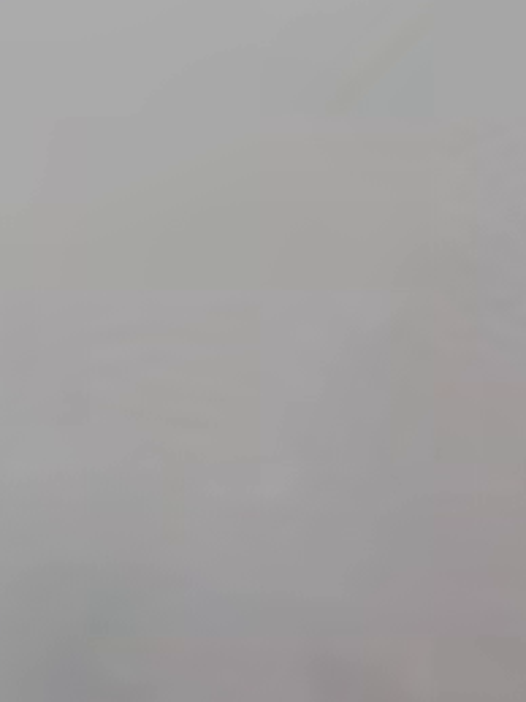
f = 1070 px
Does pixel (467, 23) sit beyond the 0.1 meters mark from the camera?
Yes
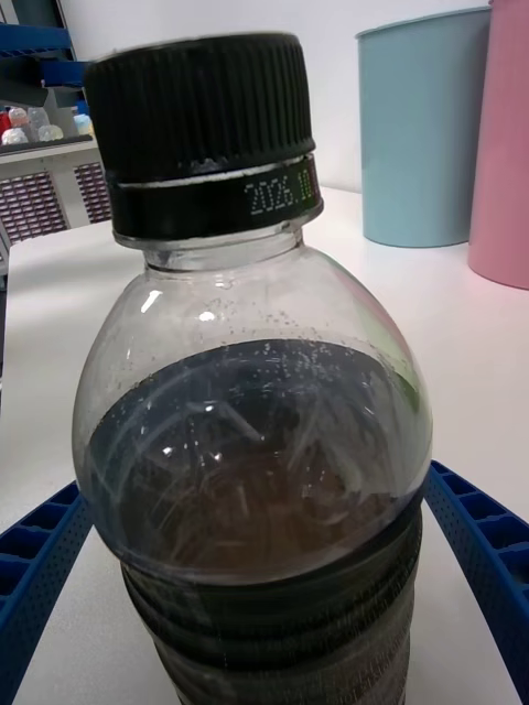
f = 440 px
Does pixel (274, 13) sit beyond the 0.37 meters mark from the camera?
Yes
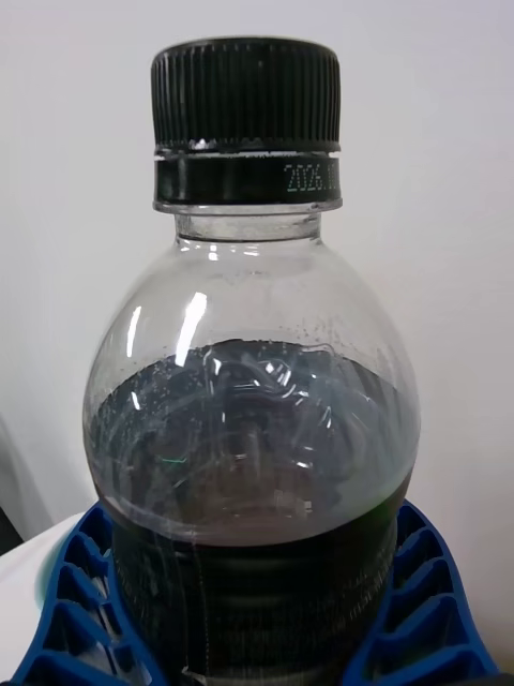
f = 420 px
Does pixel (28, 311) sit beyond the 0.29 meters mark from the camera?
Yes
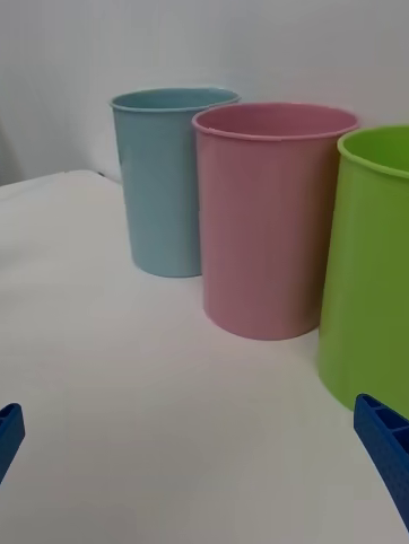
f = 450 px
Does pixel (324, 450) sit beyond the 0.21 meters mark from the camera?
Yes
